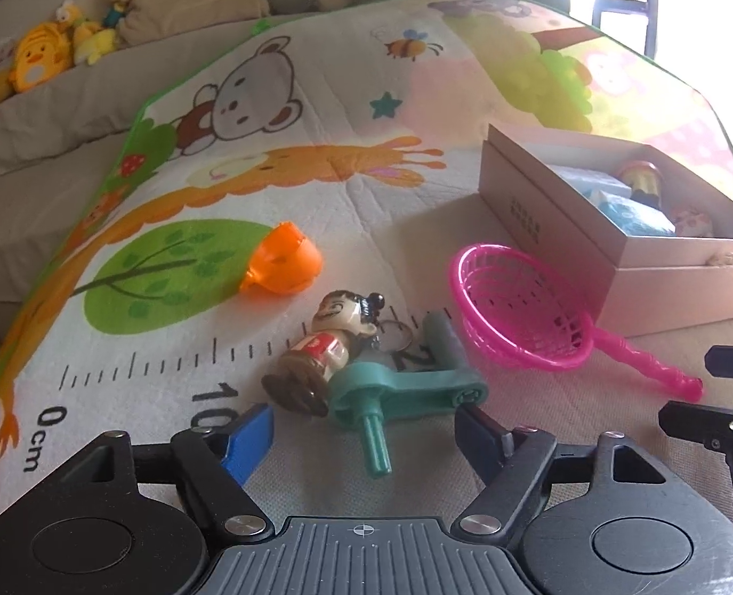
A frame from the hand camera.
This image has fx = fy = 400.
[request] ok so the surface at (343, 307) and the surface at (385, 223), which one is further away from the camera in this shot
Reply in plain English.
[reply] My answer is the surface at (385, 223).
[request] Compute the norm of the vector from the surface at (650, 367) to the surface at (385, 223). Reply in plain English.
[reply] Around 8.4 in.
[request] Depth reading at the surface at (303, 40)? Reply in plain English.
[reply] I'd say 22.4 in.
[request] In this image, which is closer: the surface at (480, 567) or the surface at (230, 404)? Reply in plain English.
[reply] The surface at (480, 567), by the look of it.
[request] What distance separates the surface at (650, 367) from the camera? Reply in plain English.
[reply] It's roughly 6.6 in from the lens.
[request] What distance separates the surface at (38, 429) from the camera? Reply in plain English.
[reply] Around 6.0 in.
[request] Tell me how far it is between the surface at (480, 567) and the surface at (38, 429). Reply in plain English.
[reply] Roughly 8.9 in in a straight line.
